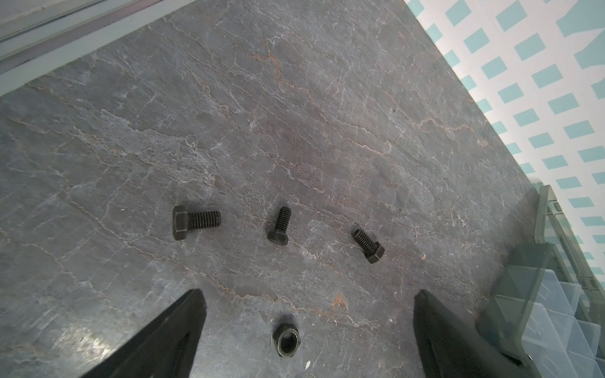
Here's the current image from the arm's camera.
Q1. Say the depth of the surface at column 296, row 325. (in cm) Leave out the unit.
A1. 19.8

Q2. Give the depth of the black nut near column 288, row 339 relative to the camera. (in cm) Leave out the unit.
A2. 18.9

Q3. Compute the depth of the surface at column 534, row 13 in camera coordinates. (in cm) Leave out the unit.
A3. 33.4

Q4. How far off is the surface at column 100, row 280 from whoever took this picture (cm)? Leave out the unit.
A4. 14.7

Q5. Camera-to-surface at column 363, row 191 range (cm)? Leave out the unit.
A5. 26.1

Q6. Which is closer: the surface at column 455, row 46, the surface at column 467, row 253?
A6. surface at column 467, row 253

Q7. What is the distance between the camera and the surface at column 543, row 113 (cm)? Leave out the unit.
A7. 40.8

Q8. Can you estimate how far the surface at column 467, row 253 is from the black nut near column 288, row 339 (cm)? Leave out the unit.
A8. 29.7

